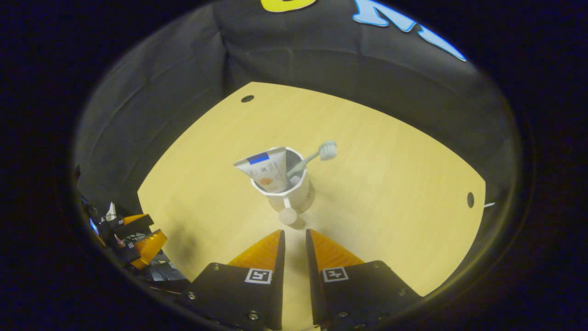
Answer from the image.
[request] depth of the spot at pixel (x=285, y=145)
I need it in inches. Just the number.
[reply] 15.9
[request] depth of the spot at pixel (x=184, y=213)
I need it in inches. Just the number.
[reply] 13.0
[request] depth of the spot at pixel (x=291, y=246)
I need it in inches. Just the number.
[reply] 10.6
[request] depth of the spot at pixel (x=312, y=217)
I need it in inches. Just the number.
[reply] 11.7
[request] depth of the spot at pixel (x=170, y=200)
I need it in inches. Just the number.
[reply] 14.1
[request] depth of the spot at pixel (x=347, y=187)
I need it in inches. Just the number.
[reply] 12.7
